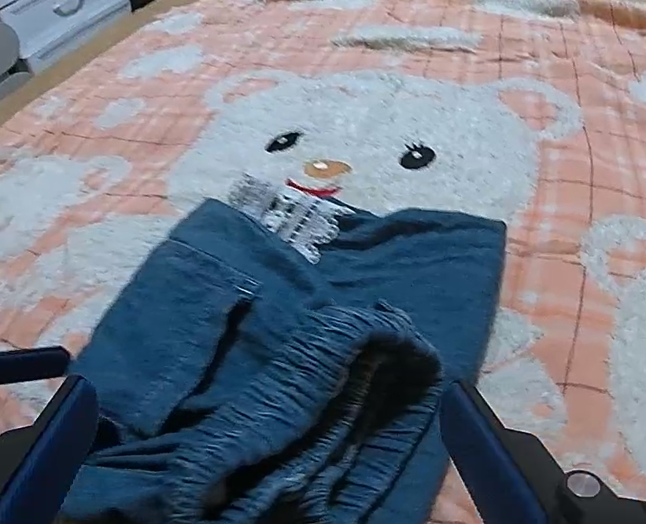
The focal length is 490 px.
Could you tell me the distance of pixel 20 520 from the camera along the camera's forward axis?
6.2cm

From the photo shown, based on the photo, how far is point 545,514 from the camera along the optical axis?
0.07m

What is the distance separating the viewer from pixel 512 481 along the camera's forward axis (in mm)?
77

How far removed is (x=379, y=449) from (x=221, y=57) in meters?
0.52

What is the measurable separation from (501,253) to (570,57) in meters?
0.31

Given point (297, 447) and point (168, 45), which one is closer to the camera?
point (297, 447)

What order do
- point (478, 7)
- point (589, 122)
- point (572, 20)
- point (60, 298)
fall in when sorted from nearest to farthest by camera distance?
1. point (60, 298)
2. point (589, 122)
3. point (572, 20)
4. point (478, 7)

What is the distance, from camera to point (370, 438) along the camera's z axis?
184 millimetres

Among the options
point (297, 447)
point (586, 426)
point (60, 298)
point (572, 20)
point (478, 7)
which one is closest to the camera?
point (297, 447)

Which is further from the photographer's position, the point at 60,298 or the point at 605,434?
the point at 60,298

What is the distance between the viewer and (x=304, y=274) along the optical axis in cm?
22.9

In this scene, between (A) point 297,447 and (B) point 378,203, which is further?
(B) point 378,203

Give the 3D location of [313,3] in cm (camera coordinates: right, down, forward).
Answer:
(-0.6, -39.0, 65.7)

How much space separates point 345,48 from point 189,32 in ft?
0.97

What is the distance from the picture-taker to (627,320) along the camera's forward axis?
0.22 metres

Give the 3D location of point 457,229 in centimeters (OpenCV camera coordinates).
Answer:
(7.3, -1.8, 25.4)

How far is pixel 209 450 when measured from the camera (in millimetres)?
150

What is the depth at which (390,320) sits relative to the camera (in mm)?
183

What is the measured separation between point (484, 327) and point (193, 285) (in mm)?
139

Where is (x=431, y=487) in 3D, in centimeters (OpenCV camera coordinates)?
(4.5, 9.0, 17.5)

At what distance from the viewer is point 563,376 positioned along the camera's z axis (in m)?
0.20

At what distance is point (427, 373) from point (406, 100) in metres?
0.29

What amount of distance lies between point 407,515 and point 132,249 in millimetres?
258
